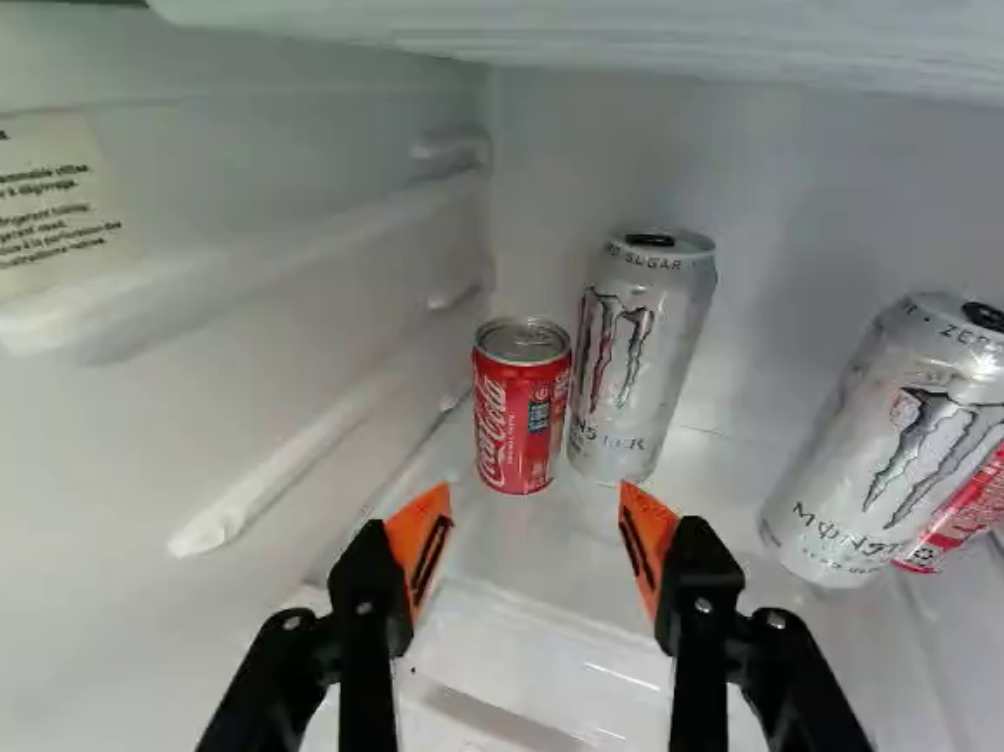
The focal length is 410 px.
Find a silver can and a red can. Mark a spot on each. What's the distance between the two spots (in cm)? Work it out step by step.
Silver can: at (650, 285), depth: about 19.5 cm
Red can: at (523, 355), depth: about 21.3 cm
Gap across the image: about 6.7 cm
Depth gap = 21.3 - 19.5 = 1.8 cm
Distance = sqrt(gap across the image^2 + depth gap^2) = sqrt(6.7^2 + 1.8^2) = 6.9 cm
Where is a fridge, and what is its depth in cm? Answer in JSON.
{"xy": [308, 183], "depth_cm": 16.0}
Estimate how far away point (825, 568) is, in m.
0.218
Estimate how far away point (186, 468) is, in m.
0.144
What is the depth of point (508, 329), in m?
0.234
